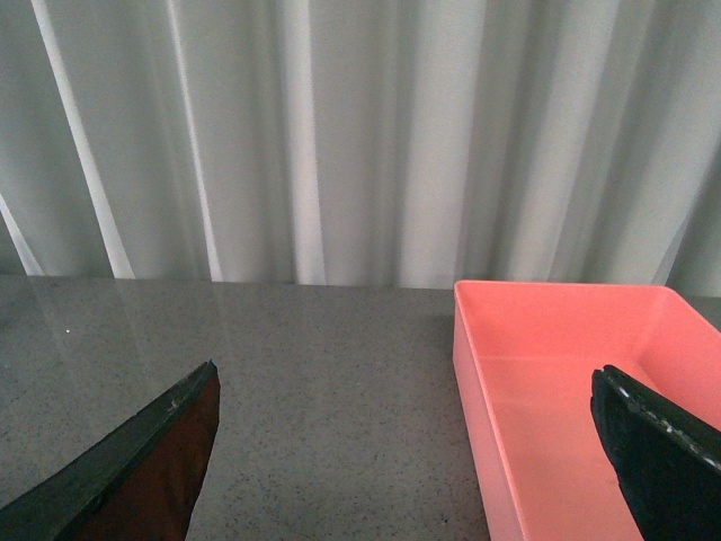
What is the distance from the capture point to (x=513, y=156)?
2.099 ft

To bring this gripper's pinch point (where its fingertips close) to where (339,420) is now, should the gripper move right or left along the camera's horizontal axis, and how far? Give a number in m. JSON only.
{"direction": "left", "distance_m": 0.030}

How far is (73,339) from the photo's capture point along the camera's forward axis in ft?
1.928

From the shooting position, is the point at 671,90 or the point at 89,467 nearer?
the point at 89,467

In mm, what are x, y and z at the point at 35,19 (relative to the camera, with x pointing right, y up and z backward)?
(-387, 305, -530)

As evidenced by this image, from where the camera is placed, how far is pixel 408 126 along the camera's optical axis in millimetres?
605

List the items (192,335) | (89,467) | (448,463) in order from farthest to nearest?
(192,335)
(448,463)
(89,467)

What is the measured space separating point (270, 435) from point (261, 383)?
0.078 metres

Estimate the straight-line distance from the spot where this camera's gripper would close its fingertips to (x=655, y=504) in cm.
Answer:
5.3

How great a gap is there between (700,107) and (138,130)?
28.77 inches

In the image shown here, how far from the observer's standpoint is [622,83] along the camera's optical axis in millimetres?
565

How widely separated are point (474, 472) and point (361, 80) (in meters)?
0.472

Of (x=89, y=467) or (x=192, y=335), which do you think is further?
(x=192, y=335)

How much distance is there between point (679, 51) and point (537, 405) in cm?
45.7

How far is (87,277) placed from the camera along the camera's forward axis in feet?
2.407

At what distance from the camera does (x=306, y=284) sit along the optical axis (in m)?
0.722

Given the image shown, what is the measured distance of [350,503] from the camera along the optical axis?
1.261 ft

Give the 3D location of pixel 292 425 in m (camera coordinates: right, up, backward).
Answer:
(-0.070, -0.154, -0.460)

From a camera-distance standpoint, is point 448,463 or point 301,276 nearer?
point 448,463

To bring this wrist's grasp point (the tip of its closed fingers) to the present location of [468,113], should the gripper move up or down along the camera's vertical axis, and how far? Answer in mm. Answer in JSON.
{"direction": "up", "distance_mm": 229}

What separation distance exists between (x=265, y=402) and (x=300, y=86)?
383 mm

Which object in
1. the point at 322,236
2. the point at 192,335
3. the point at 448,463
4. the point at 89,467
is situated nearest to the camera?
the point at 89,467

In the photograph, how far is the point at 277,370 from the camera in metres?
0.534

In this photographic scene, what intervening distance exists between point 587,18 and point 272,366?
1.783 feet

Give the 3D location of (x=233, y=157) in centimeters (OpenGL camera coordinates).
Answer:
(-17.8, 16.7, -62.8)

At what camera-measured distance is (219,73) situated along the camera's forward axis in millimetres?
569

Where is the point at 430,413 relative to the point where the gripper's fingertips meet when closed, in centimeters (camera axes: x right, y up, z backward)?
(6.6, -12.2, -37.2)
